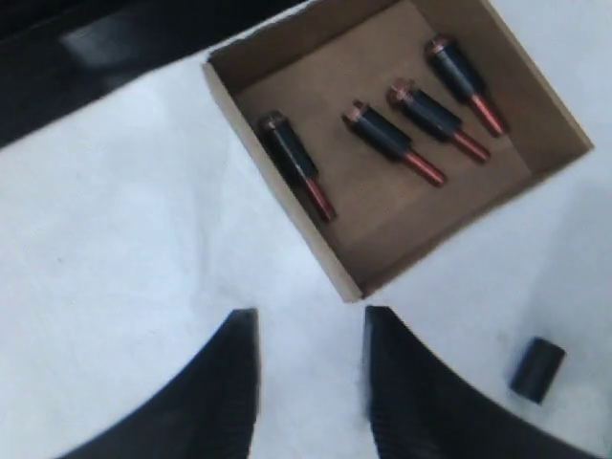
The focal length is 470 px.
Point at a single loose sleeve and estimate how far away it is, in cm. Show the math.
Pixel: (535, 367)
Edge pixels: (523, 397), (550, 342)
Size in the image = √((550 - 523)² + (397 - 342)²) = 61 px
Actual size ≈ 3.4 cm
Depth = focal length · actual size / size in the image = 470 · 3.4 / 61 = 26.2 cm
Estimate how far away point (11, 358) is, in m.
0.263
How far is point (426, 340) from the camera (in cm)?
27.9
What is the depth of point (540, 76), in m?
0.251
